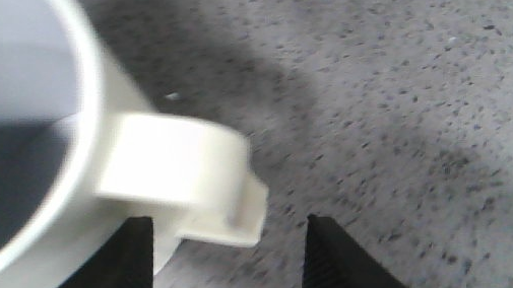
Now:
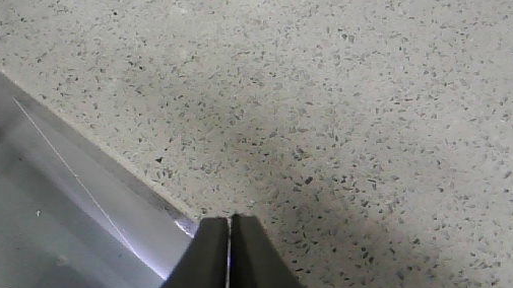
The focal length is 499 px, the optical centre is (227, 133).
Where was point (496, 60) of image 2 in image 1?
out of view
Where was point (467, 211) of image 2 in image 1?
out of view
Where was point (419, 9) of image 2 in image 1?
out of view
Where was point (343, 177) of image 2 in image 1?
out of view
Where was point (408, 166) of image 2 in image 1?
out of view
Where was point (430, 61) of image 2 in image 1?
out of view
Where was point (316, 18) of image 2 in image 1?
out of view
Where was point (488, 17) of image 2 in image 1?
out of view
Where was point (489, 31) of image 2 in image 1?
out of view
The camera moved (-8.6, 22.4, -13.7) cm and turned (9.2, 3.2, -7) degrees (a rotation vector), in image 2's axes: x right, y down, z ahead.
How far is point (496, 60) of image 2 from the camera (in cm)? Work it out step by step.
Match in image 1: out of view, so can't triangulate
Estimated depth ~ 24.0 cm
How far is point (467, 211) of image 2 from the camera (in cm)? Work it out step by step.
Match in image 1: out of view, so can't triangulate
Estimated depth ~ 20.4 cm
